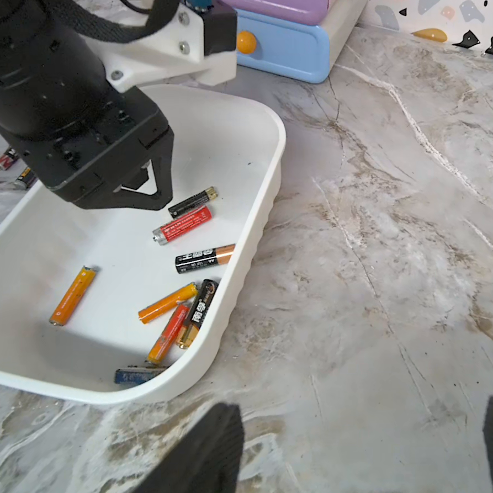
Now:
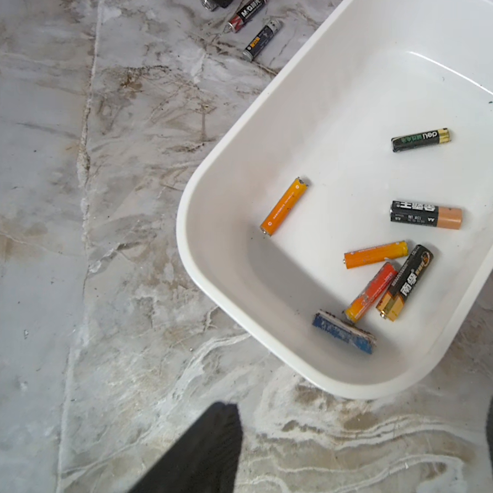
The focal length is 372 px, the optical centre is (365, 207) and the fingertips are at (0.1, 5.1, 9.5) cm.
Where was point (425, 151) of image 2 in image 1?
[198, 210]
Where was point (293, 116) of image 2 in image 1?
[66, 215]
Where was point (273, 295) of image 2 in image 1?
[71, 374]
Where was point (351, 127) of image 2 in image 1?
[133, 213]
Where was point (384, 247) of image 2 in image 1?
[174, 293]
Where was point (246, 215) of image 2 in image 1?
[32, 315]
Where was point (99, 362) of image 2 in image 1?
out of view
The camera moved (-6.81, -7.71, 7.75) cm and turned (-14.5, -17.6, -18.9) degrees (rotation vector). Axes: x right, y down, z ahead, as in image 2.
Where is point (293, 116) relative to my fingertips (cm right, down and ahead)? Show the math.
In image 1: (66, 215)
Lens distortion: small, but non-square pixels can throw off triangulation
Depth by eye ≈ 26.0 cm
Right of the camera ≈ -5.0 cm
Down from the camera ≈ -6.0 cm
From the fingertips = (right, down, depth) - fingertips = (-5.0, -6.0, 26.0) - (0.1, 5.1, 9.5) = (-5.1, -11.1, 16.5) cm
Would the fingertips close on that exact spot? no
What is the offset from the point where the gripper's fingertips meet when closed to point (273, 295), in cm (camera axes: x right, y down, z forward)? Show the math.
In image 1: (71, 374)
Lens distortion: small
Corrected for the turn = (71, 374) rotated by (14.5, 17.6, 18.9) degrees = (216, 189)
Parallax in y = 189 - 295 = -106 px
Pixels from centre = 189 - 207 = -18 px
Depth = (focal length × move down - pixels from centre × move ahead) / parallax = (372 × (-7.71) - (-18) × 7.75) / (-106) = (-2868.12 - (-139.5)) / (-106) = -2728.62 / (-106) = 25.7 cm
Right of the camera ≈ -6.4 cm
Down from the camera ≈ 5.7 cm
From the fingertips = (right, down, depth) - fingertips = (-6.4, 5.7, 25.7) - (0.1, 5.1, 9.5) = (-6.5, 0.6, 16.2) cm
Would the fingertips close on that exact spot? no
